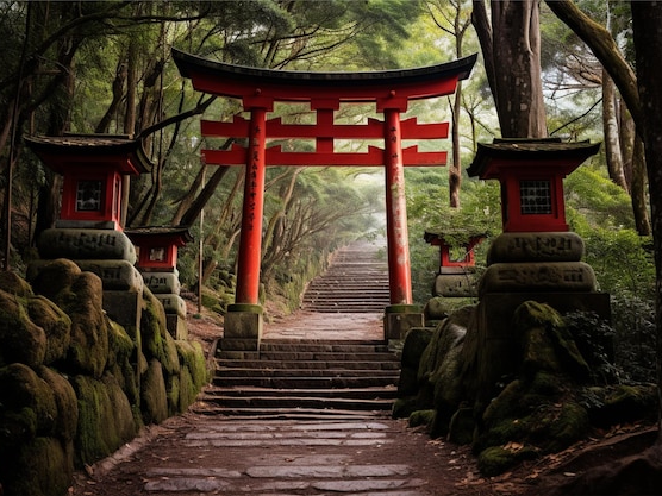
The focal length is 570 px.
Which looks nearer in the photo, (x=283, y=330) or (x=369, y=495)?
(x=369, y=495)

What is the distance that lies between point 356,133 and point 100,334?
8.99 metres

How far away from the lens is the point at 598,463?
3.80 metres

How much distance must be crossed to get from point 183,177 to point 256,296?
208 inches

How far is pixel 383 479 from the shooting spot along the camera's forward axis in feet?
15.7

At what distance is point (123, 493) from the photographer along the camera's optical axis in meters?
4.45

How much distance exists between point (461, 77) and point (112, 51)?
7638mm

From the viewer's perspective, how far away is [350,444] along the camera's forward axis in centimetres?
638

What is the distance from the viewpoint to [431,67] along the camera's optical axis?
497 inches

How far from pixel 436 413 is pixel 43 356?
428 centimetres

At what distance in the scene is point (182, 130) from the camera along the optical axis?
16.2 metres

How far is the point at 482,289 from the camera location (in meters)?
6.47

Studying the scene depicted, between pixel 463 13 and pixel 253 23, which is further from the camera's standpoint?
pixel 463 13

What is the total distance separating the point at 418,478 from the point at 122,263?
166 inches

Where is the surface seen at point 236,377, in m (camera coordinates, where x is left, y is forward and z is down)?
(1.70, 10.23, 2.33)

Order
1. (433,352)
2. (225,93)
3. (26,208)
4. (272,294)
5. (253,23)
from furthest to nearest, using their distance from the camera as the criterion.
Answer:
(272,294), (26,208), (225,93), (253,23), (433,352)

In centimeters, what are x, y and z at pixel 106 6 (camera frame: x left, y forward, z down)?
(313, 798, -338)

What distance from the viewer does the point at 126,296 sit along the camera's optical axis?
6.63m

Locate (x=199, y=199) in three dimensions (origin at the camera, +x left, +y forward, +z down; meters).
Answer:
(3.02, 13.10, -1.12)

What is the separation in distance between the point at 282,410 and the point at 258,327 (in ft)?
10.5

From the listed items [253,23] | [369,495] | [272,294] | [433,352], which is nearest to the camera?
[369,495]

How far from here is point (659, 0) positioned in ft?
11.8

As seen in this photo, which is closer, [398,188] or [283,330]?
[398,188]
